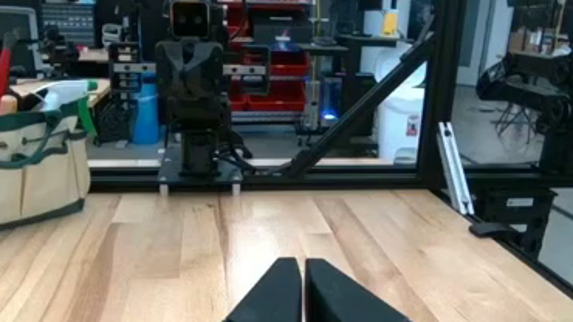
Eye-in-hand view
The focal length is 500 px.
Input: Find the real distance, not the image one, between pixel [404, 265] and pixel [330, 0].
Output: 437.3 cm.
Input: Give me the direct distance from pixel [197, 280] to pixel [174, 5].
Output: 31.4 cm.
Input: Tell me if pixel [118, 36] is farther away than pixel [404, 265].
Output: Yep.
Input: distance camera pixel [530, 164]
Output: 88.9 cm.
